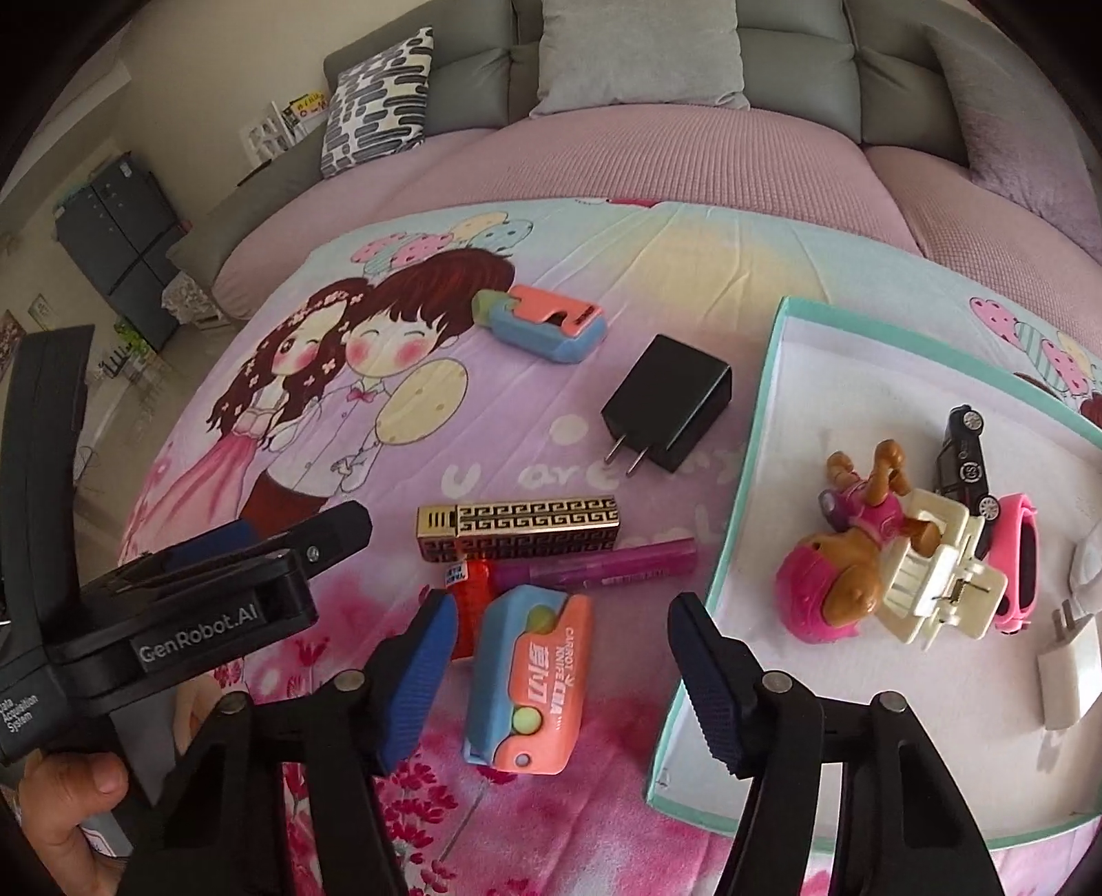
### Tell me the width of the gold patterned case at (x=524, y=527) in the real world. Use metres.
about 0.023 metres

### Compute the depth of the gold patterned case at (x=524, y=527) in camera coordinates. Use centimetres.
about 16.0 centimetres

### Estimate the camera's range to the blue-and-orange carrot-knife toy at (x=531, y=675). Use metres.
about 0.137 metres

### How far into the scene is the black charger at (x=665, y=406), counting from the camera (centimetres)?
about 17.6 centimetres

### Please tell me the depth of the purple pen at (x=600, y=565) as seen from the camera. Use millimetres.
about 161 millimetres

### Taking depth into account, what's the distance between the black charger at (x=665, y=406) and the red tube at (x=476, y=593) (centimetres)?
about 11.1 centimetres

